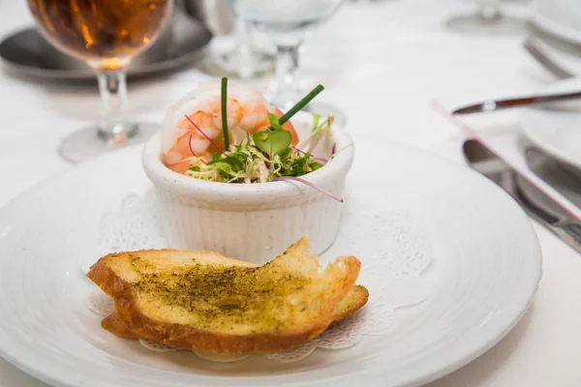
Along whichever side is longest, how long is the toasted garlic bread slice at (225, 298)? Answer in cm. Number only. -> 10.2
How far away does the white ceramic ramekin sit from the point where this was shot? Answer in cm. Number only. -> 39.5
